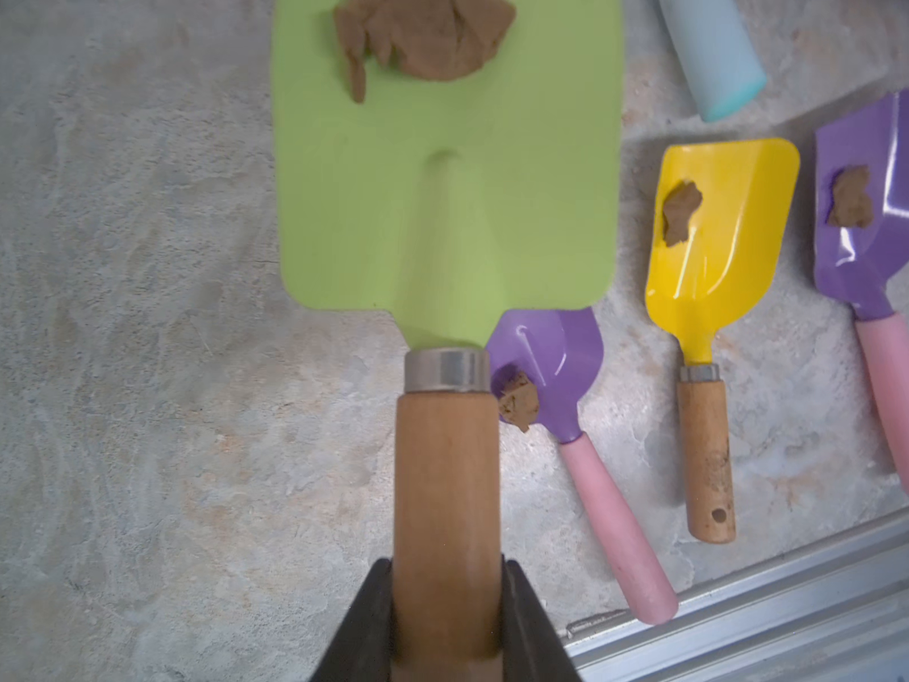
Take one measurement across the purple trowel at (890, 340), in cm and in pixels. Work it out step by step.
Real span ≈ 19.1 cm
Endpoints: (874, 103), (900, 479)
Apparent span = √((900 − 874)² + (479 − 103)²) = 377 px
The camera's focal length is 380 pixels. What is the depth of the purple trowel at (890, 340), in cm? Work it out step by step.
Distance from the camera = focal length × real span ÷ apparent span = 380 × 19.1 ÷ 377 = 19.3 cm
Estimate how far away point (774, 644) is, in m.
0.246
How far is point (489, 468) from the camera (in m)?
0.075
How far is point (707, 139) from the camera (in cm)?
19.8
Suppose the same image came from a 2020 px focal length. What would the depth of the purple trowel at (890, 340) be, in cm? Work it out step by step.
Distance from the camera = focal length × real span ÷ apparent span = 2020 × 19.1 ÷ 377 = 102.3 cm
